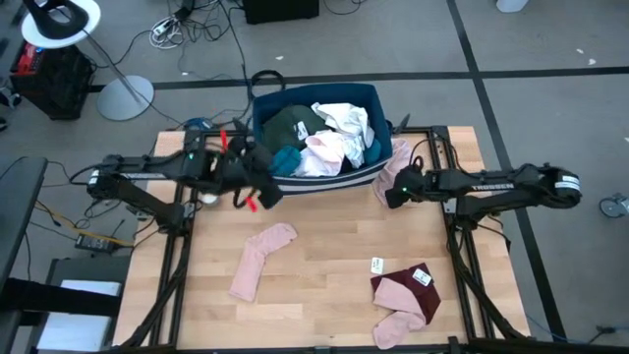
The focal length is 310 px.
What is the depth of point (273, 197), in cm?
71.8
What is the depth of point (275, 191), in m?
0.721
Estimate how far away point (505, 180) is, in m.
0.734
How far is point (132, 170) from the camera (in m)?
0.615
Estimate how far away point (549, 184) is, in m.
0.726
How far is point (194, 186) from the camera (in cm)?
60.9
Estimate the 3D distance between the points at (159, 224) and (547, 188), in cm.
100.8
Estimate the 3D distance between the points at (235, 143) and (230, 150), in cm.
2.6
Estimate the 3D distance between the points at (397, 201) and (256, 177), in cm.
52.3
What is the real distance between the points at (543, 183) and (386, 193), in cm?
39.9
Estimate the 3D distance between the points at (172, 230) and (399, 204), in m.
0.686
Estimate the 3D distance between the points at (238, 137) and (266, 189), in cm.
14.6
